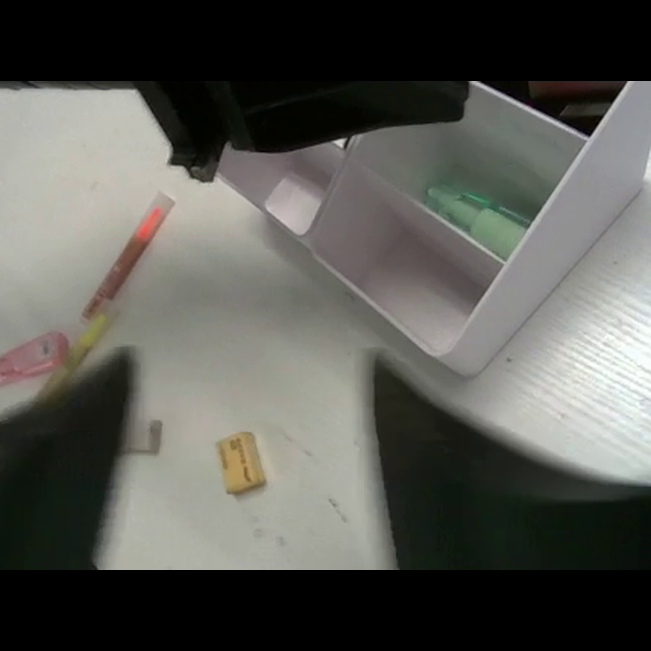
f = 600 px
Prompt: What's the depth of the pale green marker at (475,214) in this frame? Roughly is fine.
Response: 340 mm.

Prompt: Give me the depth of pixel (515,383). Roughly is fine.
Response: 323 mm.

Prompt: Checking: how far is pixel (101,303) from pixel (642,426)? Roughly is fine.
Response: 364 mm.

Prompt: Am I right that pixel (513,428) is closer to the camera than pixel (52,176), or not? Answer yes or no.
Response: Yes.

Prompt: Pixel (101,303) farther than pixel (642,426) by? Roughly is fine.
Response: 152 mm.

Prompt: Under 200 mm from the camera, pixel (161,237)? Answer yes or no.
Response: No.

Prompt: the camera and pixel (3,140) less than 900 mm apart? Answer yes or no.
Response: Yes.

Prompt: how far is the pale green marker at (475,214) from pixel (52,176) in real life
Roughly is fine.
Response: 388 mm.

